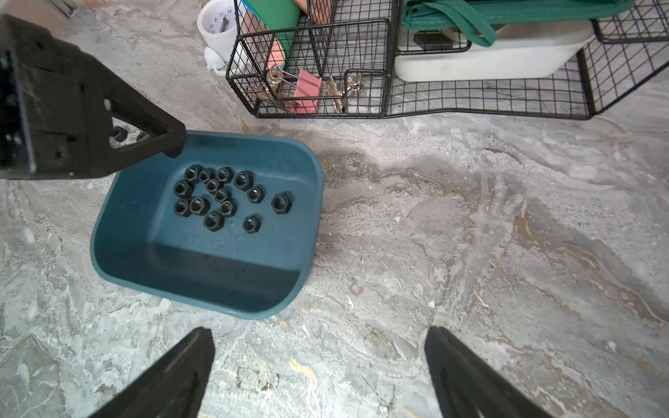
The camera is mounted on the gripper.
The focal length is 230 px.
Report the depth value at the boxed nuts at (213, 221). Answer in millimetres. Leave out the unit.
300
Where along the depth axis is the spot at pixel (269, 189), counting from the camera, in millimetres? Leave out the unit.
302
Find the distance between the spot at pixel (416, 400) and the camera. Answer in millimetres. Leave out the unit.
216
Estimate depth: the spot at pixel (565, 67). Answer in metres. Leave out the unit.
0.276
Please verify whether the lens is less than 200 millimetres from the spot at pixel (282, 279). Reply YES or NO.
NO.
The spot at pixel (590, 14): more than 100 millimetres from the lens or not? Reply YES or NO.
YES.
